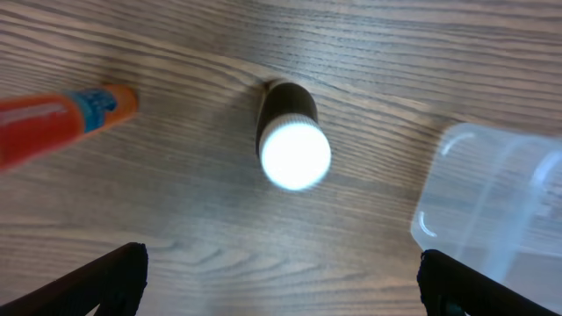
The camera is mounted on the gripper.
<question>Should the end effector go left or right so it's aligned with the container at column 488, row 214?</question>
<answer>right</answer>
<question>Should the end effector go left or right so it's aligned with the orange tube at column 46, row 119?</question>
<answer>left</answer>
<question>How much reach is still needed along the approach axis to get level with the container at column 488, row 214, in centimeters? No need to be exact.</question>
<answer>roughly 14 centimeters</answer>
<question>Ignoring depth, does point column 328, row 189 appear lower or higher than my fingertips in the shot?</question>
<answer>higher</answer>
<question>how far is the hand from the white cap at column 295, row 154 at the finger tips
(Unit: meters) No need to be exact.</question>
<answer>roughly 0.04 meters</answer>
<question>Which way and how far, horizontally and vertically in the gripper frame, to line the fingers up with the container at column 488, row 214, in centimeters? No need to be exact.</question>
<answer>19 centimeters right and 9 centimeters down</answer>
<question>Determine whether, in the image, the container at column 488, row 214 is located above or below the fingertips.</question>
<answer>above</answer>
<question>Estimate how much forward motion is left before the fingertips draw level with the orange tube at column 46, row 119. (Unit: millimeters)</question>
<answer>roughly 48 millimeters</answer>
